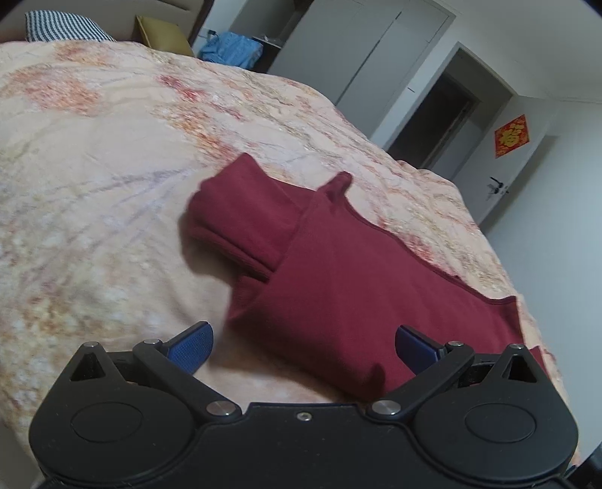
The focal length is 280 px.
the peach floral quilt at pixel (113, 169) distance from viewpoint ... 0.18 m
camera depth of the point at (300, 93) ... 1.34 m
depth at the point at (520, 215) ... 1.97 m
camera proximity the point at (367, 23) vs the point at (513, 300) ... the point at (513, 300)
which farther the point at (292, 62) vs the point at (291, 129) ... the point at (292, 62)
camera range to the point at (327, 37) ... 2.20 m
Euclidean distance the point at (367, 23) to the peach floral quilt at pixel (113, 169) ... 3.07 m
